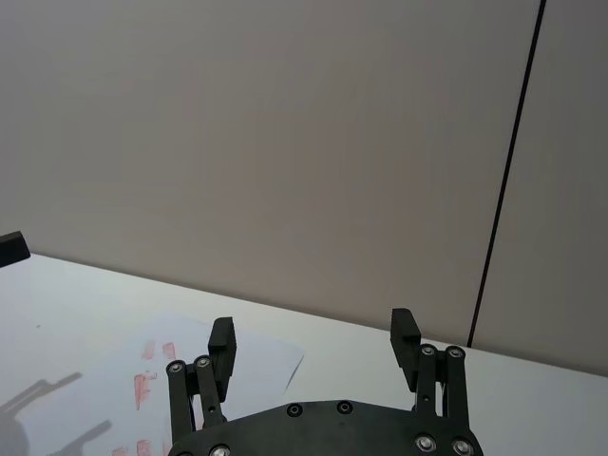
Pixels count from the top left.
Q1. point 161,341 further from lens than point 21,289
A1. nope

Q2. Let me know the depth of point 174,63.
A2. 47.5 cm

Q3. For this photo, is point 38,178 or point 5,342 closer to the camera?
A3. point 5,342

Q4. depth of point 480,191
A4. 41.7 cm

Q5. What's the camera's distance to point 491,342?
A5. 46.0 cm

